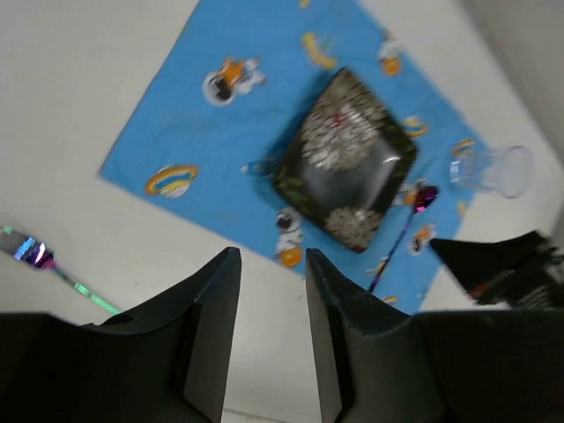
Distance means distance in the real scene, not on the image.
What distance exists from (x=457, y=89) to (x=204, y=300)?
0.62 meters

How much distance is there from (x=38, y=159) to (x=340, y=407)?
1.198ft

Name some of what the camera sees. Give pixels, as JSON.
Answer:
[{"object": "clear glass", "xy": [493, 170]}]

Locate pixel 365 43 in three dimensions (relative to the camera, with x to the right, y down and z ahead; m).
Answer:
(0.111, -0.237, 0.470)

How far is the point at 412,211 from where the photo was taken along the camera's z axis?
562 millimetres

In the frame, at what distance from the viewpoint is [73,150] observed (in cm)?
33.7

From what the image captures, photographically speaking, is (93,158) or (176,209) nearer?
(93,158)

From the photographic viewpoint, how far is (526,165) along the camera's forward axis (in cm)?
58.7

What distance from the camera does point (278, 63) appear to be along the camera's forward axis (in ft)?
1.37

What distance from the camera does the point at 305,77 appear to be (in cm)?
43.6

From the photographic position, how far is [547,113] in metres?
0.70

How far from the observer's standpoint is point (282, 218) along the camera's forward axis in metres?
0.46

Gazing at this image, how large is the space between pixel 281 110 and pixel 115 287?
0.930 feet

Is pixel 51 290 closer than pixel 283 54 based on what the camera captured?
Yes

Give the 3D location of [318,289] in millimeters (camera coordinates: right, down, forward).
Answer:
(9, 20, 96)

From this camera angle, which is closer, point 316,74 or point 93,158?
point 93,158

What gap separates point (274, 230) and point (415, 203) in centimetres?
25.2

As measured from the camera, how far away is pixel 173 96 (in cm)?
36.9
